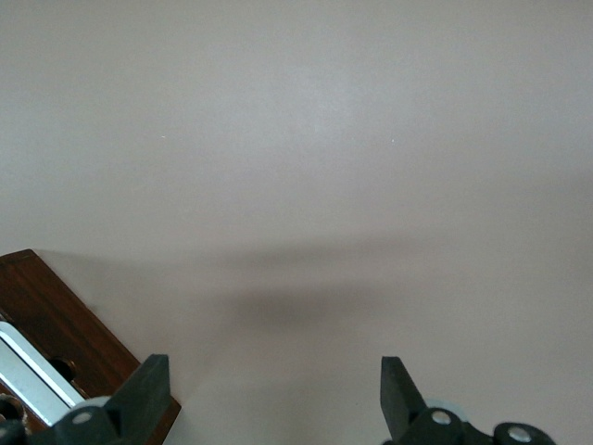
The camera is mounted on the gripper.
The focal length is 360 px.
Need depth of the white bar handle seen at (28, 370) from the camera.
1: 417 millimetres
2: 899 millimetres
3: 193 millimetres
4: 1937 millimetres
1
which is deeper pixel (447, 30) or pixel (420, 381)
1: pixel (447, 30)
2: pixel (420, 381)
2
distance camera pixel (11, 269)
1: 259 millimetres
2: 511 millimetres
2
